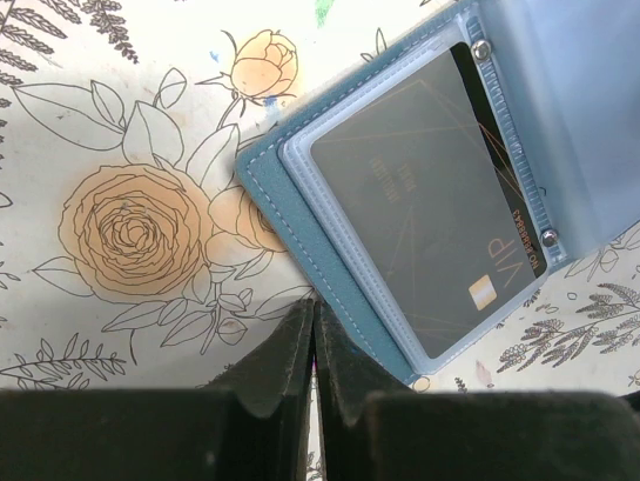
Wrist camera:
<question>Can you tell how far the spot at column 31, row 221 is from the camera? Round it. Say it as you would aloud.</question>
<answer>twelve centimetres</answer>
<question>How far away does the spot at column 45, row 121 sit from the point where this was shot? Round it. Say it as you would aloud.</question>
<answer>eleven centimetres</answer>
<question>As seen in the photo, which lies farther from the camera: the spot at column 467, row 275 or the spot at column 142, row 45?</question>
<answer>the spot at column 467, row 275</answer>
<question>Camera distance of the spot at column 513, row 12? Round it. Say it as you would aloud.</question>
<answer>thirteen centimetres</answer>
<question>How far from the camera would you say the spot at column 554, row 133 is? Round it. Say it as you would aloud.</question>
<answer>fourteen centimetres</answer>
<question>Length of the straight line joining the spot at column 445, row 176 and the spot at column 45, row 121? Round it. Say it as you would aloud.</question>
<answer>eleven centimetres</answer>
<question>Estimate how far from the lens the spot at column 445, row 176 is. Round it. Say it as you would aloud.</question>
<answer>fourteen centimetres</answer>
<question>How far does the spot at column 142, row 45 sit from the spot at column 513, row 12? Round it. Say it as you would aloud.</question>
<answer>ten centimetres</answer>
